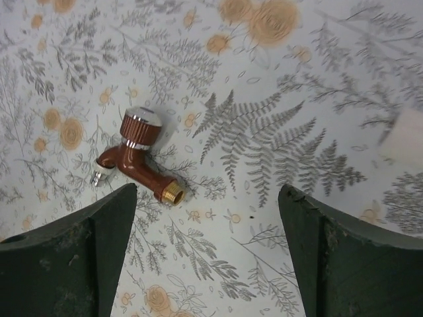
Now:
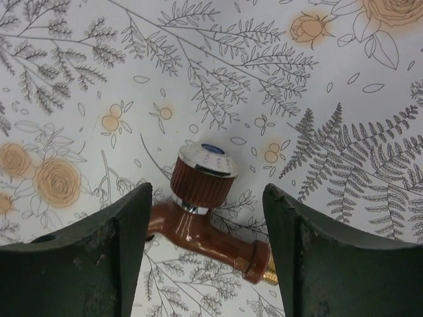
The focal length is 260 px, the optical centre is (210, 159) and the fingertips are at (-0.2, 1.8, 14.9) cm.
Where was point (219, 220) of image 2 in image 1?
[154, 164]
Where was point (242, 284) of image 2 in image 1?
[162, 212]
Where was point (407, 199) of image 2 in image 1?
[273, 157]
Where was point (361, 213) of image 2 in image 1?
[242, 166]
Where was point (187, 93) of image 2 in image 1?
[146, 81]
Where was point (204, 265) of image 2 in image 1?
[141, 195]
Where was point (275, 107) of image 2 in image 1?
[194, 91]
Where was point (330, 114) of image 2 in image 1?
[226, 96]
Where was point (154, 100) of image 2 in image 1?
[129, 85]
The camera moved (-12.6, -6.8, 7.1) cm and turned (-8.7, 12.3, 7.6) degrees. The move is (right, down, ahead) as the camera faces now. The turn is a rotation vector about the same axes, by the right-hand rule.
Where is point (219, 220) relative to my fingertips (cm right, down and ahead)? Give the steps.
Same point in image 1: (154, 164)
Lens distortion: small
Corrected for the turn = (154, 164) rotated by (8.7, -12.3, -7.6) degrees = (90, 135)
Disparity in x = 90 - 219 = -129 px
Pixels from centre = 90 - 210 = -120 px
Depth = (focal length * move right - pixels from centre * move ahead) / disparity = (260 * (-12.6) - (-120) * 7.1) / (-129) = (-3276 - (-852)) / (-129) = -2424 / (-129) = 18.8 cm
Right of the camera = (x - centre x) * depth / focal length = (219 - 210) * 18.8 / 260 = 0.7 cm
Down from the camera = (y - centre y) * depth / focal length = (220 - 159) * 18.8 / 260 = 4.4 cm
Offset = (right, down, depth) - fingertips = (0.7, 4.4, 18.8) - (-0.2, 1.8, 14.9) = (0.9, 2.6, 3.9) cm
Is that point where the fingertips would close? no
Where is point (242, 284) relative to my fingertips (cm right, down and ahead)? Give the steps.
Same point in image 1: (162, 212)
Lens distortion: small
Corrected for the turn = (162, 212) rotated by (8.7, -12.3, -7.6) degrees = (108, 184)
Disparity in x = 108 - 242 = -134 px
Pixels from centre = 108 - 210 = -102 px
Depth = (focal length * move right - pixels from centre * move ahead) / disparity = (260 * (-12.6) - (-102) * 7.1) / (-134) = (-3276 - (-724.2)) / (-134) = -2551.8 / (-134) = 19.0 cm
Right of the camera = (x - centre x) * depth / focal length = (242 - 210) * 19.0 / 260 = 2.3 cm
Down from the camera = (y - centre y) * depth / focal length = (284 - 159) * 19.0 / 260 = 9.1 cm
Offset = (right, down, depth) - fingertips = (2.3, 9.1, 19.0) - (-0.2, 1.8, 14.9) = (2.5, 7.3, 4.1) cm
Is that point where the fingertips would close? no
